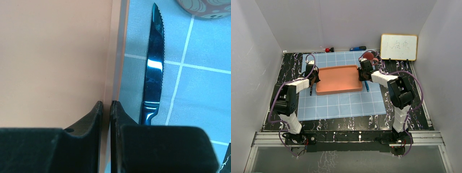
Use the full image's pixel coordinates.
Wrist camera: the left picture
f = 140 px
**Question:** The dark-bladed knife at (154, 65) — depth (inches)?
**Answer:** 6.1

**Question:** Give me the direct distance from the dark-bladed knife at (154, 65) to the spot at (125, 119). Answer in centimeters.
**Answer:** 8.5

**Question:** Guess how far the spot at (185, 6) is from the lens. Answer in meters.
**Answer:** 0.133

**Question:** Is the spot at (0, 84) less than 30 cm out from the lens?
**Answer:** Yes.

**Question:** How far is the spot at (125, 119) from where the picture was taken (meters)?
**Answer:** 0.092

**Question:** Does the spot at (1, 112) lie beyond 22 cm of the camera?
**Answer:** No.

